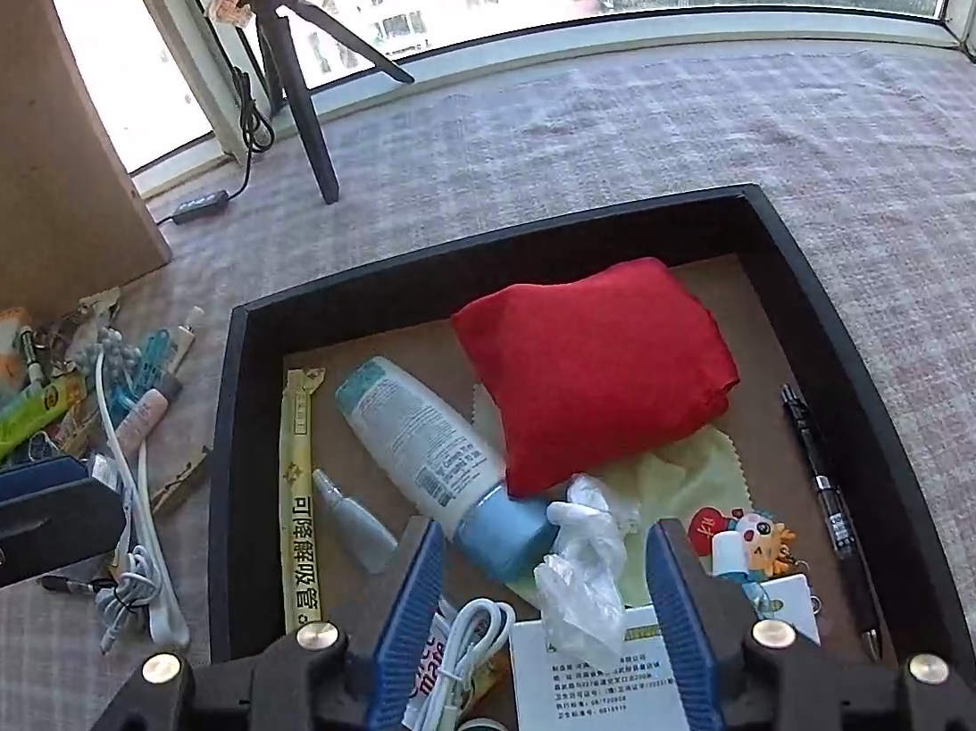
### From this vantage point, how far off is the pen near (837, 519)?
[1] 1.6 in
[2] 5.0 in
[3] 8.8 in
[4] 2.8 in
3

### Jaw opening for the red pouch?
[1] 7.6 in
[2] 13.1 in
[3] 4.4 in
3

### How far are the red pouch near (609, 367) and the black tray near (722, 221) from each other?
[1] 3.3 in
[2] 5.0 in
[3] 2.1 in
2

